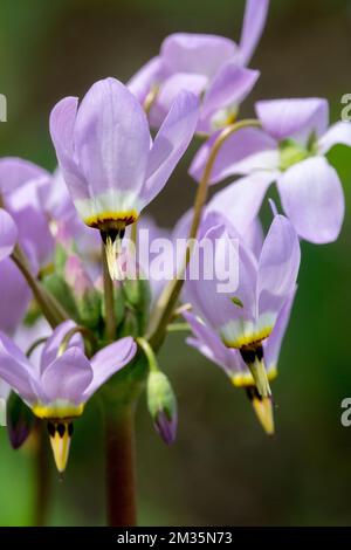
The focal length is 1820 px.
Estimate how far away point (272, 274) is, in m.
0.21
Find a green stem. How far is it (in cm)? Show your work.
Pixel: (200, 203)
Edges: (151, 345), (240, 121)
Apparent size = √((240 − 151)² + (345 − 121)²) = 241 px
Physical size ≈ 3.0 cm
Distance from the camera = focal length × physical size / apparent size = 1820 × 3.0 / 241 = 22.7 cm
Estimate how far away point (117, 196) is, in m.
0.21
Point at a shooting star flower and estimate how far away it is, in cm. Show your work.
Pixel: (116, 156)
Edges: (111, 275), (132, 95)
Apparent size = √((132 − 111)² + (275 − 95)²) = 181 px
Physical size ≈ 2.1 cm
Distance from the camera = focal length × physical size / apparent size = 1820 × 2.1 / 181 = 21.1 cm
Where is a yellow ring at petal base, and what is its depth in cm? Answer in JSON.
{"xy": [112, 219], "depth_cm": 20.8}
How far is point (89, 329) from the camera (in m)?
0.22
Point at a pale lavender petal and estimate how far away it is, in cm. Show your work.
Pixel: (111, 138)
Edges: (105, 78), (118, 190)
Apparent size = √((118 − 105)² + (190 − 78)²) = 113 px
Physical size ≈ 1.3 cm
Distance from the camera = focal length × physical size / apparent size = 1820 × 1.3 / 113 = 20.9 cm
